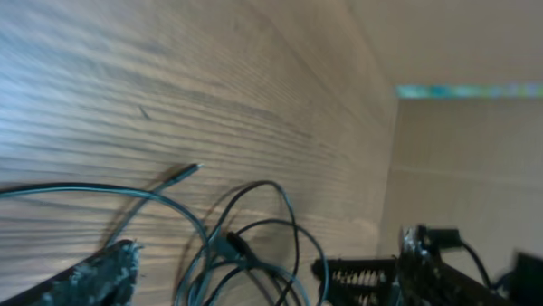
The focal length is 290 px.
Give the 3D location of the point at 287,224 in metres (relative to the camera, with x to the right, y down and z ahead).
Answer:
(0.022, 0.100, 0.410)

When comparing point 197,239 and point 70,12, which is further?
point 197,239

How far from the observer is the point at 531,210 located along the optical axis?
658mm

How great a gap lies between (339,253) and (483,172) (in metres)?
0.438

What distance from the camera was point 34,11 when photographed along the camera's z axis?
0.165 metres

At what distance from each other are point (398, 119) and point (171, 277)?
77.9 centimetres

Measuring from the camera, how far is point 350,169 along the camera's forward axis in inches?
23.24

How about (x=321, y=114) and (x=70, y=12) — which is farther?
(x=321, y=114)

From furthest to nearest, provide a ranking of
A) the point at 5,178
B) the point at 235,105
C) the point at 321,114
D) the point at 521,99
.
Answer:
the point at 521,99
the point at 321,114
the point at 235,105
the point at 5,178

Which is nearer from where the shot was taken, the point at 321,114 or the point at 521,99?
the point at 321,114

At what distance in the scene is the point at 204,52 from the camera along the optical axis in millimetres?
265

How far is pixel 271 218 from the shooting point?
375 mm

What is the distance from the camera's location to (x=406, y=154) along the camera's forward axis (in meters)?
0.823

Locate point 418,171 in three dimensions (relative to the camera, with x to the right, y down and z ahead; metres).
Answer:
(0.402, 0.051, 0.799)

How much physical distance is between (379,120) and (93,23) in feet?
2.160

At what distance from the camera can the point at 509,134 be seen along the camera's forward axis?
70.3 cm

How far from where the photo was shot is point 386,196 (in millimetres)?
831

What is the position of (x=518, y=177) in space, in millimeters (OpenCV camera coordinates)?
(579, 58, 680)

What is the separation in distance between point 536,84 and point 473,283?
84.6 centimetres

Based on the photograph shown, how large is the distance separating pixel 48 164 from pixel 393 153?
824mm

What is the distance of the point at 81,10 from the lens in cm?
18.4

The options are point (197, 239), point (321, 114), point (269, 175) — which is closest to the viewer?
point (197, 239)

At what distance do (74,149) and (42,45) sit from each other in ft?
0.207
